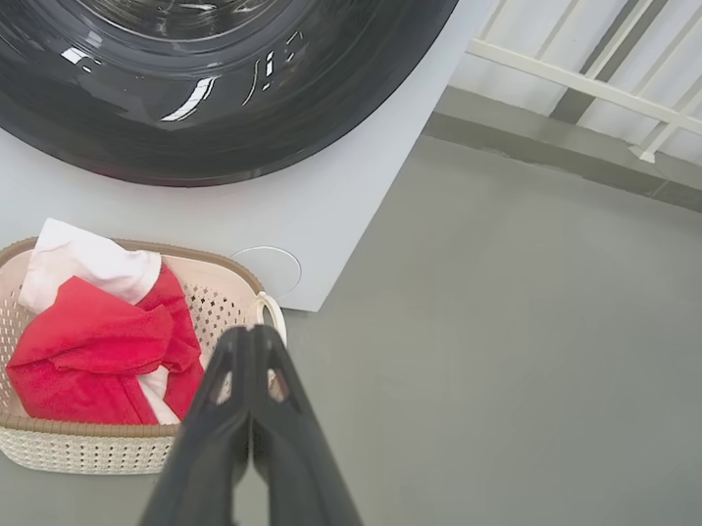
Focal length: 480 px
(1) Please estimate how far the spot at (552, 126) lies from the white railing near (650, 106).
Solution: 0.32 m
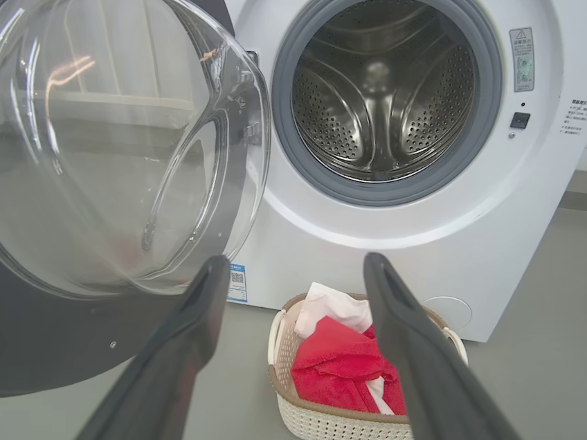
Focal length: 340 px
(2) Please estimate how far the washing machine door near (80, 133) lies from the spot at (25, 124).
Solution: 0.04 m
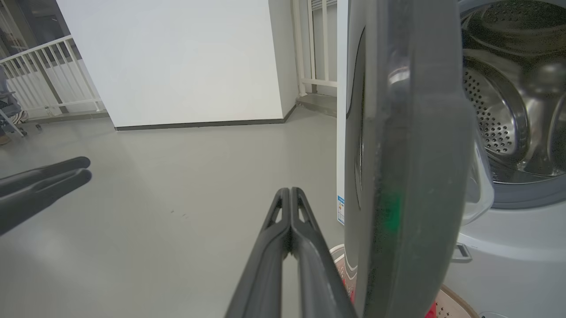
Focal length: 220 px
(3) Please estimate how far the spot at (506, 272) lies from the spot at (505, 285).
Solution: 0.03 m
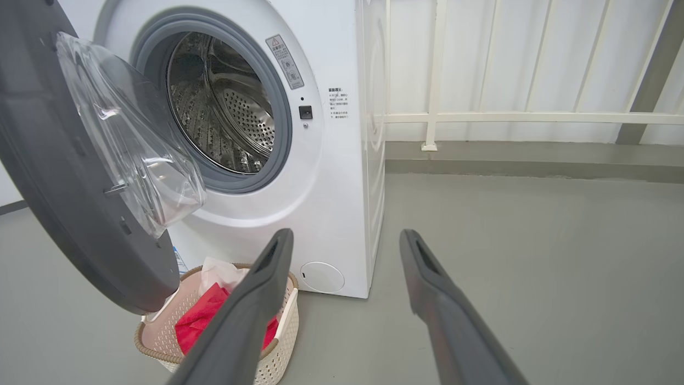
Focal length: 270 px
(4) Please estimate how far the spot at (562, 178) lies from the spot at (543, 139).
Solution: 0.29 m
